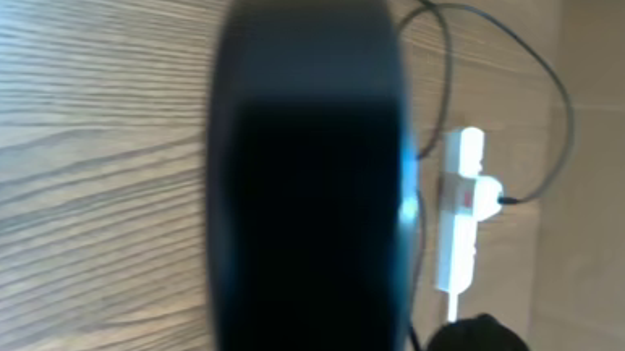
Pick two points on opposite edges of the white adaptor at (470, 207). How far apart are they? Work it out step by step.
Real span: about 20.5 cm
Opposite edges: (464, 289), (477, 128)
Span in the image = sqrt((477 - 464)^2 + (289 - 128)^2) = 162 px
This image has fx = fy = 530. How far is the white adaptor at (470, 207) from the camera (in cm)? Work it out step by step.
Distance = focal length * real span / span in the image = 530 * 20.5 / 162 = 67.1 cm
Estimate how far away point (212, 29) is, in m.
0.366
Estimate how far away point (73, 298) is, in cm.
30.8
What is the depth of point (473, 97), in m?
0.694
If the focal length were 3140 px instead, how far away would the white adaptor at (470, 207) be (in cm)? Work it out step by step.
Distance = focal length * real span / span in the image = 3140 * 20.5 / 162 = 397.3 cm
